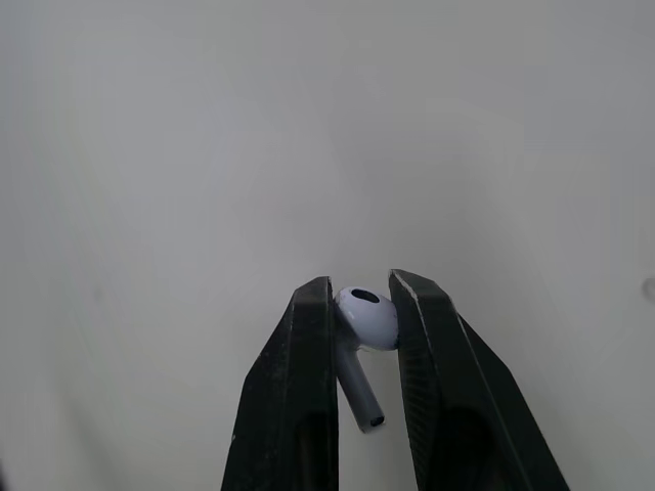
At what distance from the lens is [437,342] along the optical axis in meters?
0.068

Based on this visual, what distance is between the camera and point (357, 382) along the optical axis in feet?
0.275

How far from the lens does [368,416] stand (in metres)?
0.082

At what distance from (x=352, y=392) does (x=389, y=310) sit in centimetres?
1.9

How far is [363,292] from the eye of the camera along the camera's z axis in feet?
0.302

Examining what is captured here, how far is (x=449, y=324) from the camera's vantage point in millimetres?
71

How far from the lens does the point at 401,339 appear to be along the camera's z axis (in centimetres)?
8.3

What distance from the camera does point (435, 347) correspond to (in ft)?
0.219

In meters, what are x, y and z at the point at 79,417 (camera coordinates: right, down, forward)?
(-0.088, 0.062, 0.141)

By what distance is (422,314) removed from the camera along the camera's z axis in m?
0.073

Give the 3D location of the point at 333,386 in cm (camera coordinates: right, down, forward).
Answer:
(0.1, 2.2, 6.3)

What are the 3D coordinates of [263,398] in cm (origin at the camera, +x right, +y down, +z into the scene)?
(-1.0, 2.5, 6.4)

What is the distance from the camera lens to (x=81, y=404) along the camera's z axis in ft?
0.462
